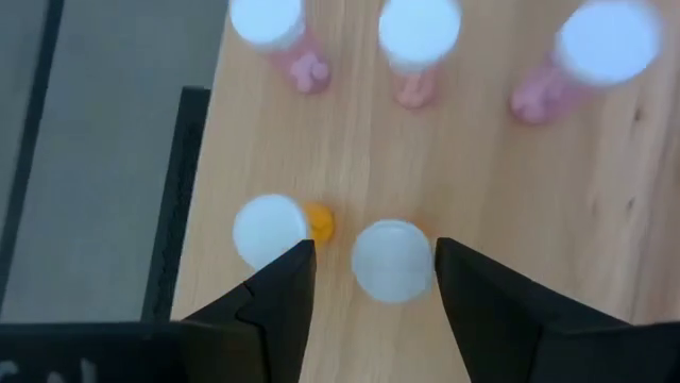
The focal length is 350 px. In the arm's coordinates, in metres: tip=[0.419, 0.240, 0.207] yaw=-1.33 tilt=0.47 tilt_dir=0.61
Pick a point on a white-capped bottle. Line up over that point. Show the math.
White-capped bottle: pixel (393, 259)
Where the gripper would land: (375, 254)
Gap right in the image ≈ 0.006 m
Gap up in the image ≈ 0.000 m
Image right, in the arm's axes = (cos(yaw), sin(yaw)) = (cos(-1.33), sin(-1.33)) = (0.238, -0.971)
Image up, in the arm's axes = (-sin(yaw), cos(yaw)) = (0.971, 0.238)
Move = gap right * image right + gap up * image up = 0.006 * (0.238, -0.971) + 0.000 * (0.971, 0.238) = (0.001, -0.006) m
Goal = tip + move = (0.419, 0.240) + (0.001, -0.006) = (0.420, 0.234) m
Distance to move = sqrt(0.001^2 + (-0.006)^2) = 0.006 m
Lined up before moving (within 0.02 m)? 0.006 < 0.02, so yes
